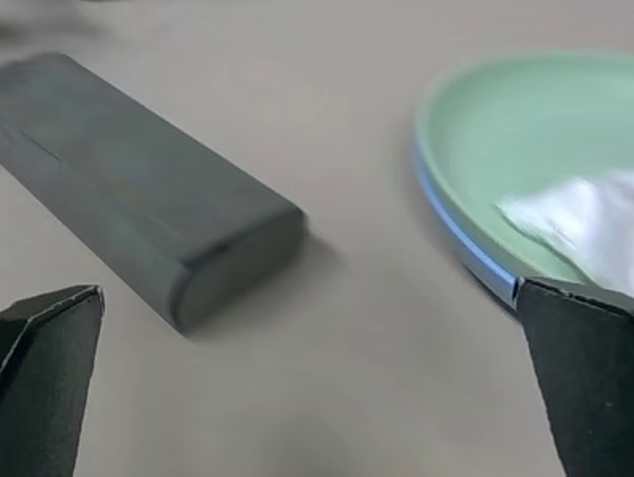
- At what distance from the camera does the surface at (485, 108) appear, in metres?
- Somewhere near 0.277 m.
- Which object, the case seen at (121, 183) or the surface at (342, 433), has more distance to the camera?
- The case seen at (121, 183), by depth.
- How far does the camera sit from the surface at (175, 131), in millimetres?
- Somewhere near 229 mm.
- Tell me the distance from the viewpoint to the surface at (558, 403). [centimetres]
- 9.4 cm or so.
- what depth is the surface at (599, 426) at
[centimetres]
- That's 8.4 cm.
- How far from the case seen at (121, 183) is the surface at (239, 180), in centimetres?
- approx 4.0 cm
